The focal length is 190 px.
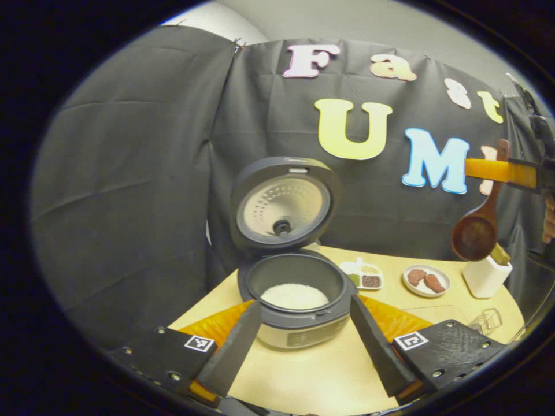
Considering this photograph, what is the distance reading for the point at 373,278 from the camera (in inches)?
22.34

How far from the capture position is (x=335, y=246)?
34.28 inches

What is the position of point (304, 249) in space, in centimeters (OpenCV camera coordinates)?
(7.8, 13.8, 51.9)

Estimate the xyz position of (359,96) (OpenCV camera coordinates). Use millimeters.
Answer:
(362, -614, 667)

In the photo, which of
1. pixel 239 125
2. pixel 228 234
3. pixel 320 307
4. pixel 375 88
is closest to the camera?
pixel 320 307

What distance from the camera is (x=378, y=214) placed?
0.759 meters

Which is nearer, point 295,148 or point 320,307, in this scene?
point 320,307

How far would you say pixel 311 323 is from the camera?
258 mm

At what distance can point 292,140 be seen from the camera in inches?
32.77

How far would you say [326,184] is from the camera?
14.69 inches

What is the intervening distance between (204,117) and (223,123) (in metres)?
0.119

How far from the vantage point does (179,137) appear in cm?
74.7

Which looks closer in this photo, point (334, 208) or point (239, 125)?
point (334, 208)

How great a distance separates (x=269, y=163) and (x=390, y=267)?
27.29 inches

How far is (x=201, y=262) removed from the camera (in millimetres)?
928

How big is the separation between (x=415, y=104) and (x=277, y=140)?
0.722 m

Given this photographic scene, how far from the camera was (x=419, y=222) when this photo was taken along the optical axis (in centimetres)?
68.5

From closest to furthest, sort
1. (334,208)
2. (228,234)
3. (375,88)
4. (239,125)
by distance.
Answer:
(334,208)
(375,88)
(239,125)
(228,234)

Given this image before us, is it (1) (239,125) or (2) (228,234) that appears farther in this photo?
(2) (228,234)

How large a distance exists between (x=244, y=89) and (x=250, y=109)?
17.0 cm

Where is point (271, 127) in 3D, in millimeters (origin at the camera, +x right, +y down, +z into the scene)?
(-43, -455, 845)

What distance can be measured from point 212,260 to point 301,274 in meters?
0.736

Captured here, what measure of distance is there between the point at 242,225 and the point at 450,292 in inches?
31.33
